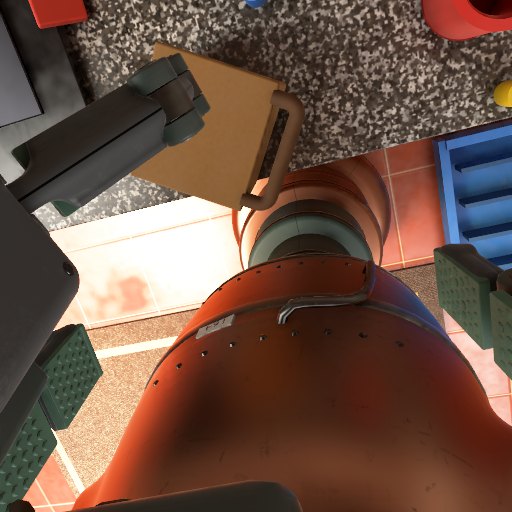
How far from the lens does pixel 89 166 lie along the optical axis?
0.130 meters

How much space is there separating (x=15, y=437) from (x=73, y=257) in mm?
1772

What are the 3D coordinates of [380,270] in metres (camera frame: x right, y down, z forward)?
(0.171, 0.020, 0.597)

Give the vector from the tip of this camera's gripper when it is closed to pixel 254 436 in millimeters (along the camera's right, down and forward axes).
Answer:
(-2, 100, 125)

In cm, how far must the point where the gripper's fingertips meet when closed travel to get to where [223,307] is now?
33.8

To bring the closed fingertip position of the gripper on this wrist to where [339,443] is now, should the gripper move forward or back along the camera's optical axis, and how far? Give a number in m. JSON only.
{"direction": "forward", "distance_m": 0.110}

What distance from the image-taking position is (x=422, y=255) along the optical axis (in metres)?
1.588

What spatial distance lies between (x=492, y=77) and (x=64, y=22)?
530 mm

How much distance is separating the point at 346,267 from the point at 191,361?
24.3 cm

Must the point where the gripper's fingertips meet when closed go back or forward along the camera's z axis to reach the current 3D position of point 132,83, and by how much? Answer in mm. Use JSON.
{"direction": "back", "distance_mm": 29}

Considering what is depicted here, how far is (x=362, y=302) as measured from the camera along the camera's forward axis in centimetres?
44.3

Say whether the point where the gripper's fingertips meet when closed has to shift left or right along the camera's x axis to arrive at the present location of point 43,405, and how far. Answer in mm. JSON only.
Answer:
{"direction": "left", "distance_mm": 73}

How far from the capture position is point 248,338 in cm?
40.6

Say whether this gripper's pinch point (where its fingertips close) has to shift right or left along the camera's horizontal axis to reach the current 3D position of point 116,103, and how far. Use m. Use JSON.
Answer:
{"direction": "left", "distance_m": 0.046}

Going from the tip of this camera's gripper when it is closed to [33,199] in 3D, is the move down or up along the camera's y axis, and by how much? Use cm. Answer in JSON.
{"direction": "up", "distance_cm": 3.9}

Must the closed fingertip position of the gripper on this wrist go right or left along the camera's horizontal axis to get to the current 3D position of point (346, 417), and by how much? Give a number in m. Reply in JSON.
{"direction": "right", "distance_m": 0.061}

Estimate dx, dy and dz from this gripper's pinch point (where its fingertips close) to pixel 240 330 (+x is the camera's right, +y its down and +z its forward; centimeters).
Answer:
(-1.6, 5.0, 25.5)

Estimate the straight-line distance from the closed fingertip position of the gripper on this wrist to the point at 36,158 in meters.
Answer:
0.094

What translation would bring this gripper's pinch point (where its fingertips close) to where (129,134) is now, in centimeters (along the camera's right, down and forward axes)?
(-4.1, -6.1, -3.4)

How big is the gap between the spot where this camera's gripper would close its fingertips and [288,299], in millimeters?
288
